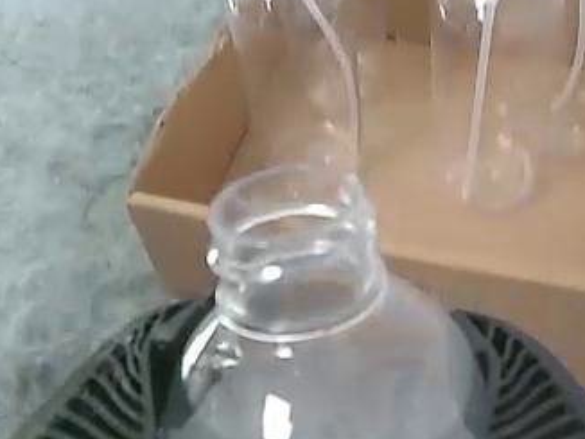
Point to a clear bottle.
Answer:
[304, 391]

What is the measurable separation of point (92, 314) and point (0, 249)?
0.163 ft

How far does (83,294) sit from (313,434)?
0.210m

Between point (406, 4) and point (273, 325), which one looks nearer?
point (273, 325)

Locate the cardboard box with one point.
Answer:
(390, 241)

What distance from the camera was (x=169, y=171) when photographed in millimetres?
291

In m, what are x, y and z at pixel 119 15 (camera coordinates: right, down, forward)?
(-0.082, -0.097, 0.385)

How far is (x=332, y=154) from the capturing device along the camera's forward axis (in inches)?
12.82

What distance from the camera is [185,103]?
0.293 metres

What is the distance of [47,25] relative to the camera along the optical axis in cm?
38.8

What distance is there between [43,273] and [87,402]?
0.701ft

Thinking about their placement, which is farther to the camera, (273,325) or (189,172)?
(189,172)

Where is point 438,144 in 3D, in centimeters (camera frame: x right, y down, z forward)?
(5.9, -3.0, 32.3)

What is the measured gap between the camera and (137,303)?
0.293 meters

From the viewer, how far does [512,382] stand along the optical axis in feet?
0.345

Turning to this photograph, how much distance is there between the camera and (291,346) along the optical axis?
106mm

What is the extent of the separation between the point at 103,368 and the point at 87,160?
9.32 inches

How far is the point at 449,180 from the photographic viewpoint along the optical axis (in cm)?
31.2
